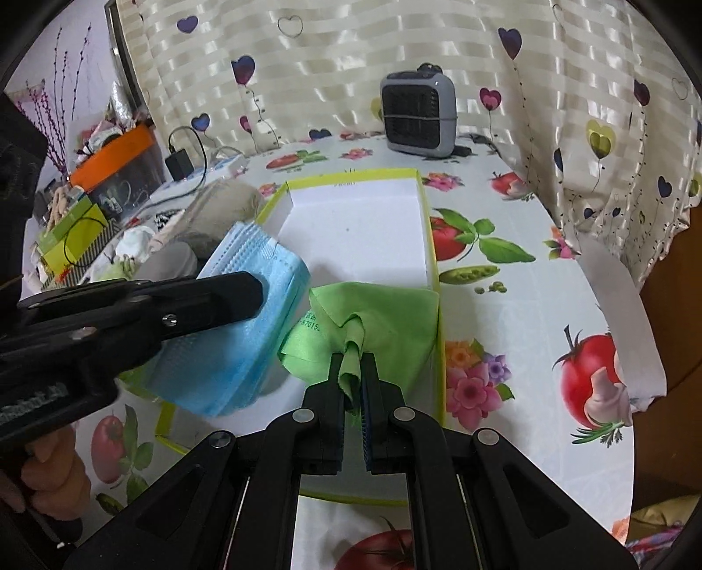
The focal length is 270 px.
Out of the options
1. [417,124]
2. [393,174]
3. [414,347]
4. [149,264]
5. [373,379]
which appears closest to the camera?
[373,379]

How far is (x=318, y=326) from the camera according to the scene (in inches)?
4.87

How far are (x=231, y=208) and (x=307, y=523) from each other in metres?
0.255

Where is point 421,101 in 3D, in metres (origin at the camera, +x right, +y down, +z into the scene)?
(0.099, -0.263, 0.289)

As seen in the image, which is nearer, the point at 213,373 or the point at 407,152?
the point at 213,373

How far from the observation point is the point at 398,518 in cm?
9.8

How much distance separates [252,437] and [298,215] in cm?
25.4

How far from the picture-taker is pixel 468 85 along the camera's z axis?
35.7 cm

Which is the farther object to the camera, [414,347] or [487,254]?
[487,254]

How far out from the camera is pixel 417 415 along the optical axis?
0.249 ft

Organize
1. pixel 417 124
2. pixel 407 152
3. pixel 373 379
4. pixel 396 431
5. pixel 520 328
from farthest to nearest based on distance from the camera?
1. pixel 407 152
2. pixel 417 124
3. pixel 520 328
4. pixel 373 379
5. pixel 396 431

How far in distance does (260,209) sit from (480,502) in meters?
0.295

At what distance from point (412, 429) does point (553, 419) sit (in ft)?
0.369

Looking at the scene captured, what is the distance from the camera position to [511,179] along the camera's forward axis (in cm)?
28.0

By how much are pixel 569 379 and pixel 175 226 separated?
34.0 centimetres

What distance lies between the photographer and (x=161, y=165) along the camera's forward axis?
1.922ft

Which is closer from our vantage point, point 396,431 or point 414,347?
point 396,431

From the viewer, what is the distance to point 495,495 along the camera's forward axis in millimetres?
43

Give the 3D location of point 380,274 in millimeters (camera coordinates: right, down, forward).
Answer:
(24, -15, 207)

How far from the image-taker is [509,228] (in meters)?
0.220

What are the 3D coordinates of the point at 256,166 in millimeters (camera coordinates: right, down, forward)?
(-182, -251, 467)

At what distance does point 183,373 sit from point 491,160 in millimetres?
441

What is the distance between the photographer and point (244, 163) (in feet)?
1.588
